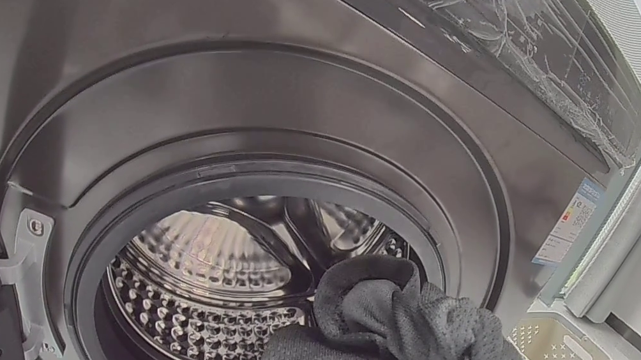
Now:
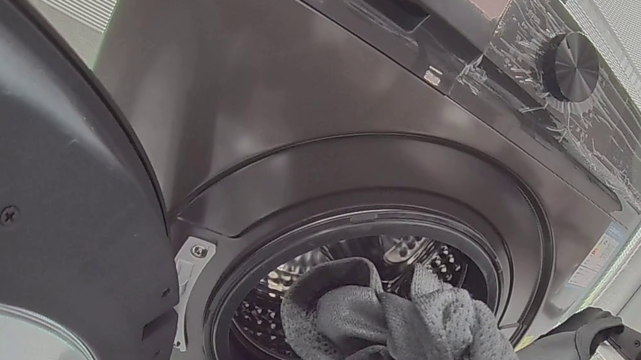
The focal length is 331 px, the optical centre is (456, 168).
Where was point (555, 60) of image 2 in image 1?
out of view
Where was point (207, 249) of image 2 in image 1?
[44, 224]
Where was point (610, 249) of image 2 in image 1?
[585, 213]
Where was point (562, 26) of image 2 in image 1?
out of view
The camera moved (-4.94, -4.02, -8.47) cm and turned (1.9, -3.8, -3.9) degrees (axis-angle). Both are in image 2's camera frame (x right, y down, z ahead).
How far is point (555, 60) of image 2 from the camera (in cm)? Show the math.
Same point in image 1: out of view, so can't triangulate
Depth ≈ 24.7 cm
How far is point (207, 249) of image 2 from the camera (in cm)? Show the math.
Same point in image 1: (44, 224)
Lens distortion: too large to triangulate
Depth ≈ 20.9 cm
